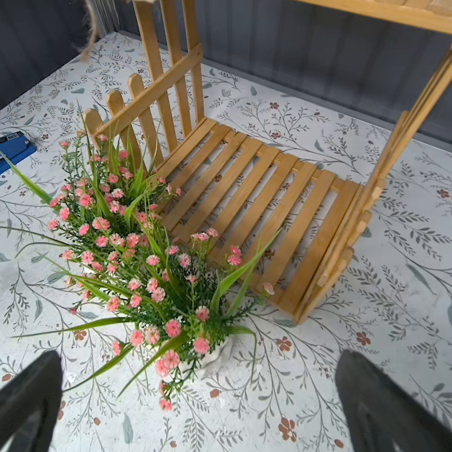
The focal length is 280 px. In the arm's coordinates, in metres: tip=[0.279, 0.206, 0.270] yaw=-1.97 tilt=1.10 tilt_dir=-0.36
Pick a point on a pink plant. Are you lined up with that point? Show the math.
Pink plant: at (172, 326)
Spot straight below the gripper: (225, 411)
Error right in the picture: about -0.033 m
Error up in the picture: about 0.042 m
Picture right, in the arm's axes = (cos(yaw), sin(yaw)) = (cos(-1.97), sin(-1.97)) = (-0.389, -0.921)
Picture up, in the arm's axes = (-sin(yaw), cos(yaw)) = (0.921, -0.389)
Move = error right * picture right + error up * picture up = -0.033 * (-0.389, -0.921) + 0.042 * (0.921, -0.389) = (0.052, 0.014) m
Goal = tip + move = (0.279, 0.206) + (0.052, 0.014) = (0.331, 0.220) m
Distance to move = sqrt(0.052^2 + 0.014^2) = 0.054 m
Lined up (within 0.02 m)? 0.054 >= 0.02, so no
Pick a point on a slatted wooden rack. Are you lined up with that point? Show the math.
Slatted wooden rack: at (217, 161)
Spot straight below the gripper: (225, 411)
Error right in the picture: about -0.003 m
Error up in the picture: about 0.318 m
Picture right, in the arm's axes = (cos(yaw), sin(yaw)) = (cos(-1.97), sin(-1.97)) = (-0.389, -0.921)
Picture up, in the arm's axes = (-sin(yaw), cos(yaw)) = (0.921, -0.389)
Move = error right * picture right + error up * picture up = -0.003 * (-0.389, -0.921) + 0.318 * (0.921, -0.389) = (0.294, -0.121) m
Goal = tip + move = (0.279, 0.206) + (0.294, -0.121) = (0.573, 0.085) m
Distance to move = sqrt(0.294^2 + (-0.121)^2) = 0.318 m
Lined up (within 0.02 m)? 0.318 >= 0.02, so no
